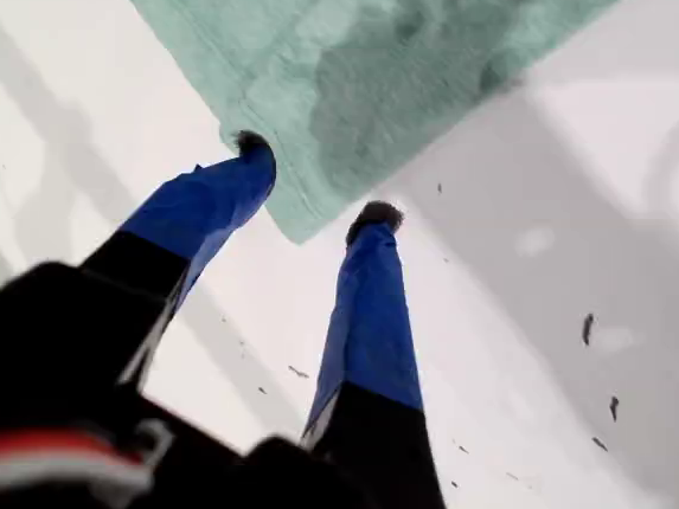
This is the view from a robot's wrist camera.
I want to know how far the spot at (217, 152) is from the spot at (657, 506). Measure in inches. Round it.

Roughly 8 inches.

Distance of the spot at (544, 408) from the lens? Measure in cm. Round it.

21 centimeters, roughly.

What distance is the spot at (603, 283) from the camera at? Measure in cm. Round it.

Depth: 17 centimeters.

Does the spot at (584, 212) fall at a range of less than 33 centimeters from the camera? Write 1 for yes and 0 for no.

1

